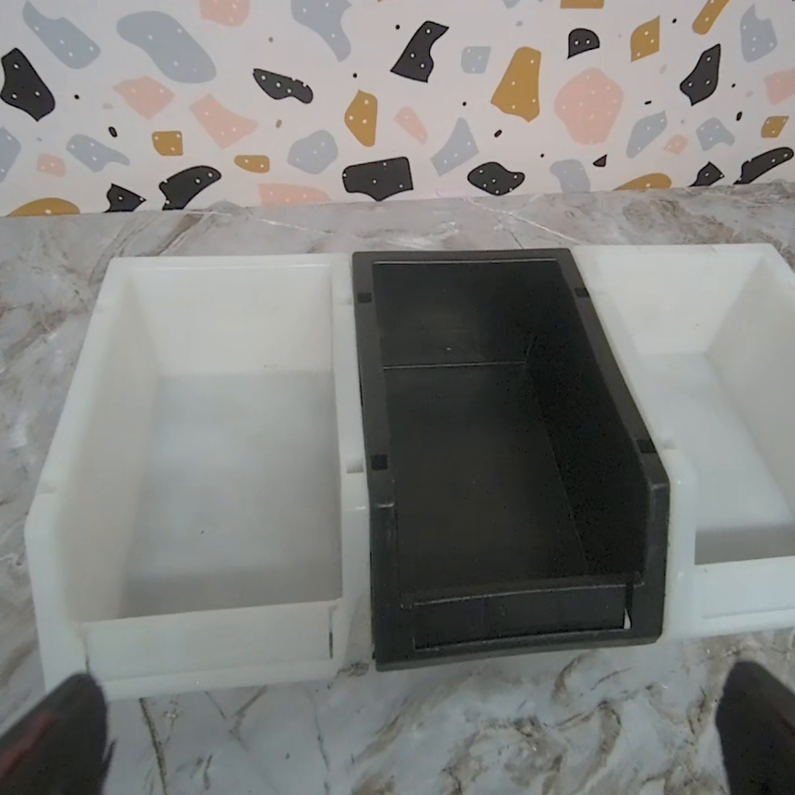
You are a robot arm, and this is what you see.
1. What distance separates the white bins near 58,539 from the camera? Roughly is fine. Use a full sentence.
From the viewpoint of this photo, the white bins near 58,539 is 22 centimetres away.
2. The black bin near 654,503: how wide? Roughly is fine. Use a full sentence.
The estimated width of the black bin near 654,503 is 12 centimetres.
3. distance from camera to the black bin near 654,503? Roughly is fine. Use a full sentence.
In camera coordinates, the black bin near 654,503 has a depth of 25 centimetres.
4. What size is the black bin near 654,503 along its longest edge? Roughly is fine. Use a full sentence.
Based on the photo, the length of the black bin near 654,503 is estimated at 18 centimetres.
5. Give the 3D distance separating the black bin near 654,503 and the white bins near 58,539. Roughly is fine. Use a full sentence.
In the real scene, the black bin near 654,503 and the white bins near 58,539 are separated by 23 centimetres, point to point.
